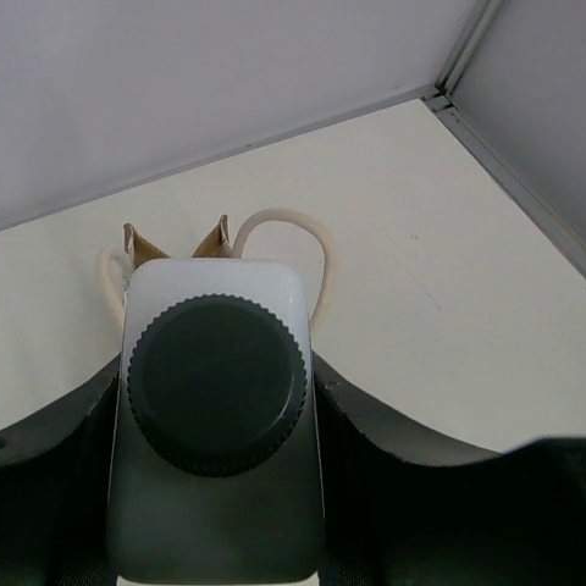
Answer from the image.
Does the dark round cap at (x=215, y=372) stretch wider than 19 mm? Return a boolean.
true
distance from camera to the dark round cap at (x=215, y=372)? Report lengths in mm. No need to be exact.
around 92 mm
